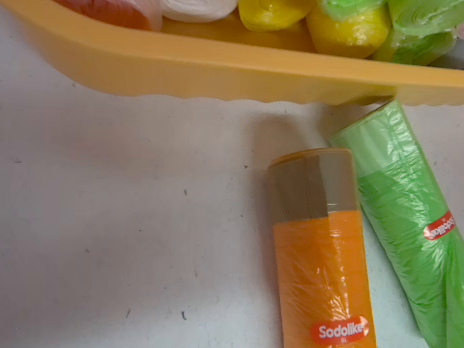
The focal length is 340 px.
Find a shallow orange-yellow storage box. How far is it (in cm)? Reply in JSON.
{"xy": [215, 59], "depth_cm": 11.0}
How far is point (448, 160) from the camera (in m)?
0.26
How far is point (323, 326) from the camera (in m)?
0.15
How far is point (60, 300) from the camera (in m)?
0.14
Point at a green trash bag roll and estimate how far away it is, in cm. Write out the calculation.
Position in the image: (460, 325)
Endpoints: (389, 258), (456, 226)
Apparent span = √((456 - 389)² + (258 - 226)²) = 74 px
Actual span ≈ 4.1 cm
Depth = focal length · actual span / apparent span = 340 · 4.1 / 74 = 18.8 cm
